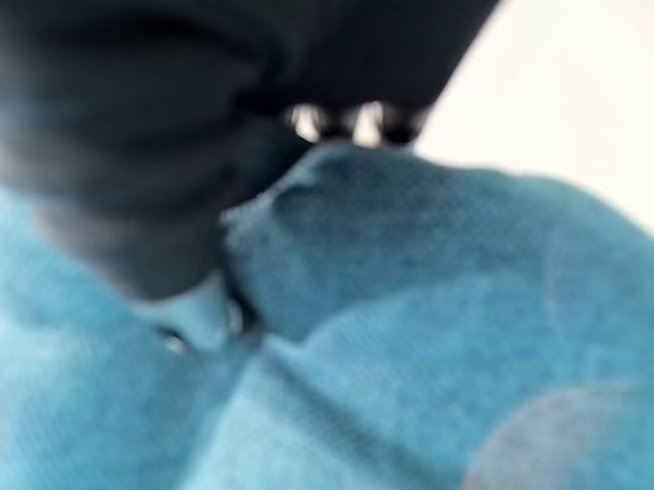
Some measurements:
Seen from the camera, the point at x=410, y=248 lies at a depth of 9.4 cm.
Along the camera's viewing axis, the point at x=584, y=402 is 7.9 cm out.
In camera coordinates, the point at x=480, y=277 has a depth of 8.9 cm.
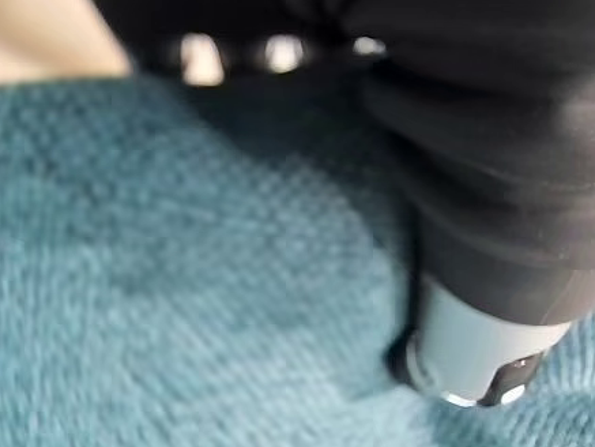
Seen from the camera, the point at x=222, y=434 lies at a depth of 7.7 cm.
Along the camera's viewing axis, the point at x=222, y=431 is 7.7 cm out.
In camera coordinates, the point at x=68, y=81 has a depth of 7.3 cm.
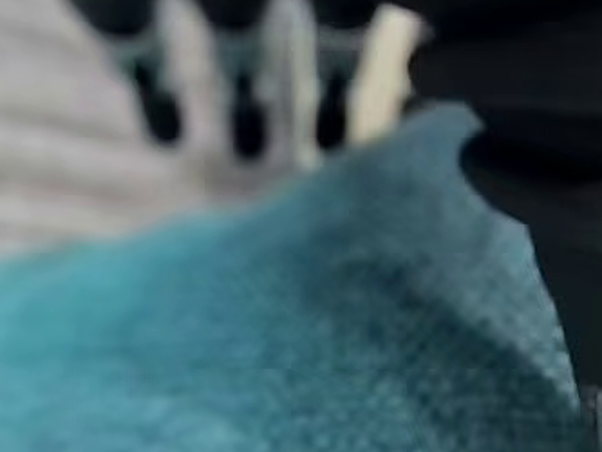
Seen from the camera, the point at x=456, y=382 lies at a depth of 8.9 cm.
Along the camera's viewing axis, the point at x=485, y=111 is 6.4 cm out.
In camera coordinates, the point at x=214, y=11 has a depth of 12.6 cm.
